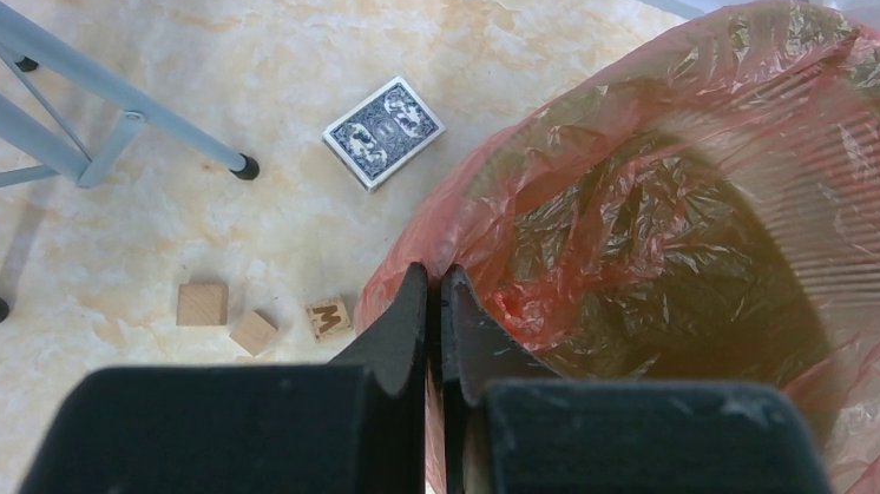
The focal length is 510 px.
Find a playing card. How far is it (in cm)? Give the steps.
Pixel: (376, 137)
Endpoints: (345, 162), (421, 100)
Size in pixels = √((421 - 345)² + (162 - 100)²) = 98 px
True size ≈ 8.9 cm
Depth = focal length · true size / size in pixels = 510 · 8.9 / 98 = 46.3 cm
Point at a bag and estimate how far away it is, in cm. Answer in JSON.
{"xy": [682, 225], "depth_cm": 27.9}
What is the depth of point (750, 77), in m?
0.199
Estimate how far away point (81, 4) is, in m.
0.425
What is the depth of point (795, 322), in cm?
24.7
